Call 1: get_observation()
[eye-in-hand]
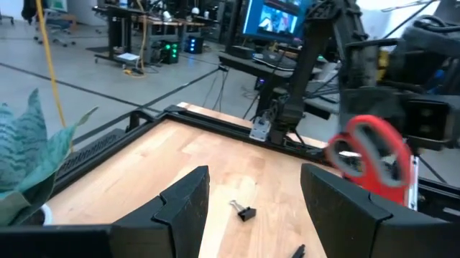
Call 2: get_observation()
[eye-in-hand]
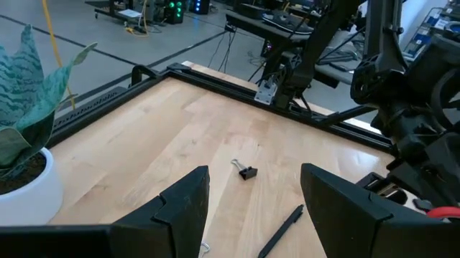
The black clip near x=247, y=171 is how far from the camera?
about 45 cm
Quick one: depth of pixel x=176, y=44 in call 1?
about 521 cm
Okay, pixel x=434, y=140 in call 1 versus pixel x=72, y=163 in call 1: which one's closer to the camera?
pixel x=434, y=140 in call 1
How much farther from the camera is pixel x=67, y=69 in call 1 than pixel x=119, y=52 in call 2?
55 cm
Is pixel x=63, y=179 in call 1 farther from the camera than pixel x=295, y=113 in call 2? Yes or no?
no
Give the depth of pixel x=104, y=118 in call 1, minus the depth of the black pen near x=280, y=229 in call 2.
209 cm
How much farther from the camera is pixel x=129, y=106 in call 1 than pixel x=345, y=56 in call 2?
158 cm
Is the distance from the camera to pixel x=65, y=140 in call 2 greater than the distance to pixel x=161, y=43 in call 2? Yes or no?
no
